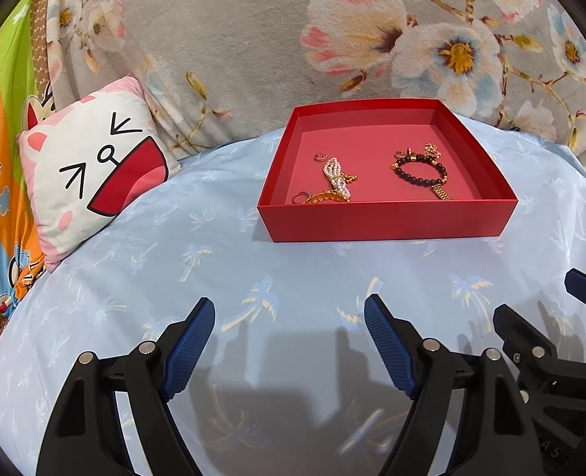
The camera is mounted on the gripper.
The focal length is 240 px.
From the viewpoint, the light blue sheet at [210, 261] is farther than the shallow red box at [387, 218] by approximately 5 centimeters.
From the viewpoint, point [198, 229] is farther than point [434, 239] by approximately 9 centimeters.
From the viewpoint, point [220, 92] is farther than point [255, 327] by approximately 21 centimeters.
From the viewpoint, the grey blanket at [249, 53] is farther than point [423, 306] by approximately 16 centimeters.
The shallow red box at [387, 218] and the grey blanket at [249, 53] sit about 36 centimeters from each other.
